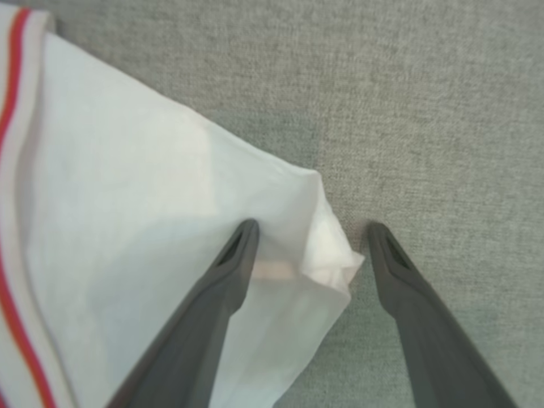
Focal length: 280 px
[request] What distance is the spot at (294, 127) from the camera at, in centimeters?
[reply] 8.5
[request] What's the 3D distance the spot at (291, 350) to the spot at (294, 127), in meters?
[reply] 0.080
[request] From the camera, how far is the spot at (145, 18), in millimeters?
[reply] 79
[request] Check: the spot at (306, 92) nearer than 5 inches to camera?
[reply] yes
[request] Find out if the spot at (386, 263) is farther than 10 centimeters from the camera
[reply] no
